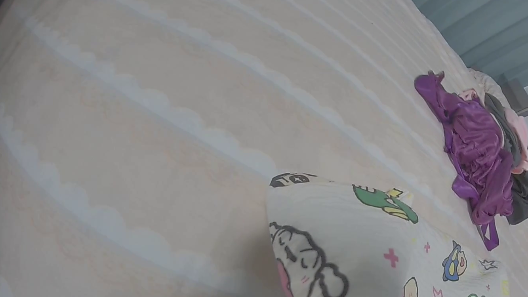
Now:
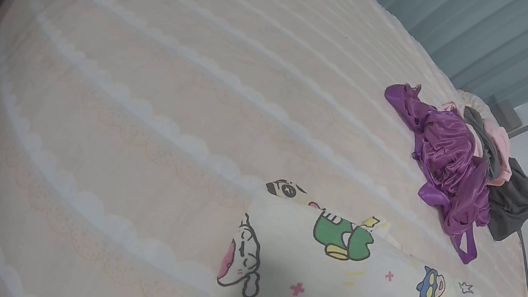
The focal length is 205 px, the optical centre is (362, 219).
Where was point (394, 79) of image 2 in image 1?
[419, 67]
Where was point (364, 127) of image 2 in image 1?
[404, 125]
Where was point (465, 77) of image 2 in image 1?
[474, 55]
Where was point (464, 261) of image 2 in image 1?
[488, 248]
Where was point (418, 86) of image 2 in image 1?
[441, 74]
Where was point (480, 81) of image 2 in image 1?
[489, 59]
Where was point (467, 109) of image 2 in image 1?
[487, 97]
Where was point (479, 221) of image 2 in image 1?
[504, 212]
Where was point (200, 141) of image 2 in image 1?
[265, 154]
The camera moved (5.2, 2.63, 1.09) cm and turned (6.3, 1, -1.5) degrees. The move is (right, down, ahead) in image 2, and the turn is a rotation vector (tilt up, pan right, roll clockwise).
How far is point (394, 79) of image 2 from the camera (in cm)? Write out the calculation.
Match in image 1: (419, 67)
Lens distortion: too large to triangulate
Depth ~ 39.4 cm
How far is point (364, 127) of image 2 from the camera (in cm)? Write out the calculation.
Match in image 1: (404, 125)
Lens distortion: too large to triangulate
Depth ~ 25.8 cm
